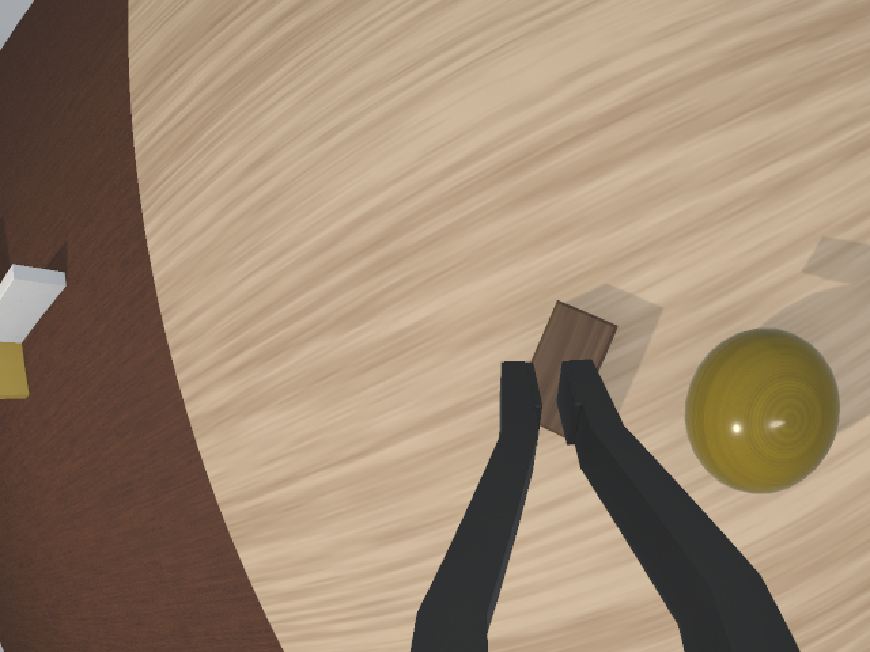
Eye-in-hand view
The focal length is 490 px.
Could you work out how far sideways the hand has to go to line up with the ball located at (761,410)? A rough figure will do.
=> The horizontal offset in the image from the tool tip to the ball located at (761,410) is 3 in to the right.
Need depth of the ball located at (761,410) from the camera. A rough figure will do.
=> Relative to the camera, the ball located at (761,410) sits at a depth of 6 in.
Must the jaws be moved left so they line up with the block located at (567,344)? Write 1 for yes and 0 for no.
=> 0
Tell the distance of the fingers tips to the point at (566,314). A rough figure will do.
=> Straight-line range from the fingertips to the point at (566,314): 3 in.
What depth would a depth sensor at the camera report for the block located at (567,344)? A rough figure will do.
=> The distance between the lens and the block located at (567,344) is 9 in.
